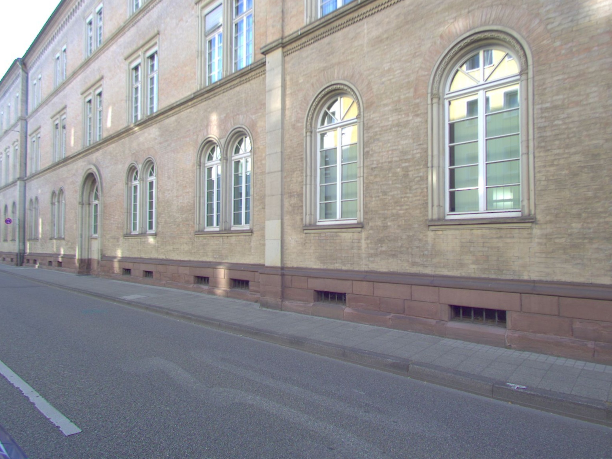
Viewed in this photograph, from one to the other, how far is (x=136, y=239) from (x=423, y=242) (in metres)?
11.7

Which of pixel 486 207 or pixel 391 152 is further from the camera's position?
pixel 391 152

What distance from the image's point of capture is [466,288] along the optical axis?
235 inches

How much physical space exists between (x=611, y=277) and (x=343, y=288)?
4098 millimetres

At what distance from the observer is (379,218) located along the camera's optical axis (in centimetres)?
713

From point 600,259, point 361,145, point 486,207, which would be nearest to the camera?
point 600,259

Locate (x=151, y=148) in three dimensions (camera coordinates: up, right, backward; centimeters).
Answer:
(283, -555, -1415)

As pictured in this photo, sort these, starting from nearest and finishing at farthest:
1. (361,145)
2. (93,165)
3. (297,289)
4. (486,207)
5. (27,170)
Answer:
(486,207) < (361,145) < (297,289) < (93,165) < (27,170)

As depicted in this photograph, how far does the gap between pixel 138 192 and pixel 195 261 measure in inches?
182

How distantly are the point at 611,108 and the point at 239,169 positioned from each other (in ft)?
28.5

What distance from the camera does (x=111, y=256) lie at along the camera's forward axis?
651 inches

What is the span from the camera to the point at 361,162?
24.4 ft

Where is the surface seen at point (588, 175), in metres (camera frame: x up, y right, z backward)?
(0.66, 3.59, -5.04)

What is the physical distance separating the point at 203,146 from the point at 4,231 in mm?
28302

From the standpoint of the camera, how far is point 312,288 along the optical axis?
807 cm

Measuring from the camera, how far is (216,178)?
11697 millimetres

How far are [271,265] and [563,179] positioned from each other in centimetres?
581

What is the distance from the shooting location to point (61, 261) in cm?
2111

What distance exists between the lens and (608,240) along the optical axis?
192 inches

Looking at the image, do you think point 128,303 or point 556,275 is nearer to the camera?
point 556,275

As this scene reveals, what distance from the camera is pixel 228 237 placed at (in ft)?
35.6

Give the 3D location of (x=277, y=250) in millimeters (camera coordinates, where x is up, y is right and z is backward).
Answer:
(-459, -632, -8851)

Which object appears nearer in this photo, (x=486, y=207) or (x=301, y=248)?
(x=486, y=207)
